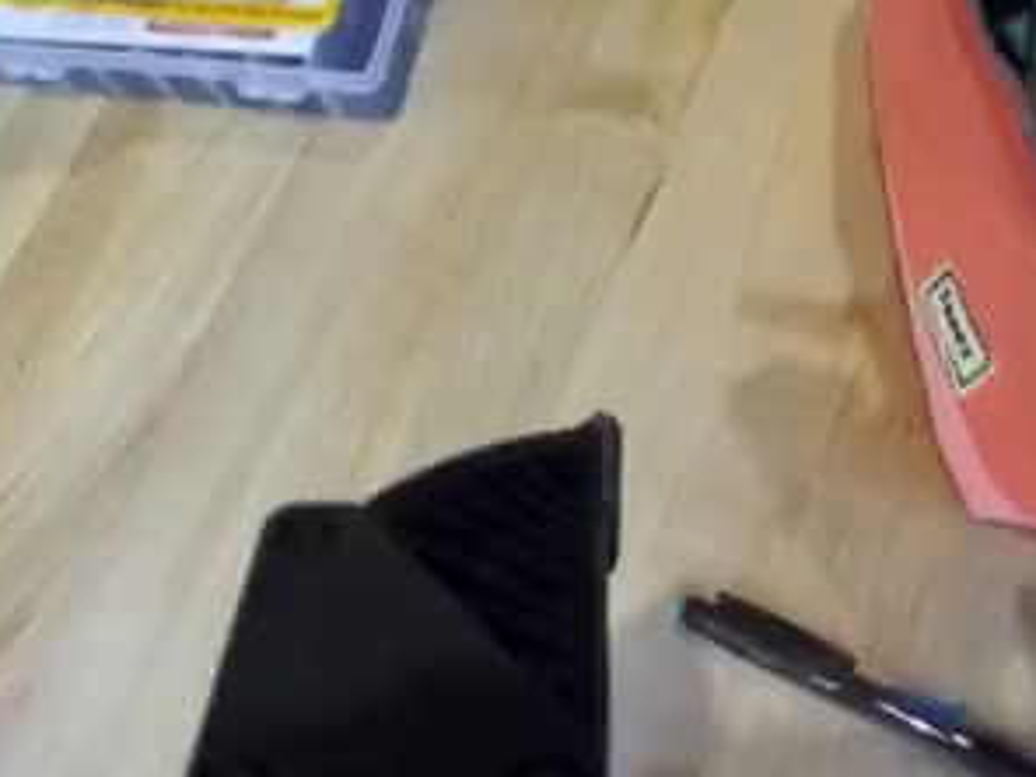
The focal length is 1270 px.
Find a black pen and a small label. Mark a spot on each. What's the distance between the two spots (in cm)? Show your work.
Black pen: pixel (736, 624), depth: about 39.4 cm
Small label: pixel (967, 362), depth: about 38.2 cm
Difference across the image: about 10.6 cm
Depth difference = 39.4 - 38.2 = 1.2 cm
Total distance = sqrt(difference across the image^2 + depth difference^2) = sqrt(10.6^2 + 1.2^2) = 10.7 cm
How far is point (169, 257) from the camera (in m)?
0.484
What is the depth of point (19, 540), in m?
0.451
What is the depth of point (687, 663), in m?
0.400
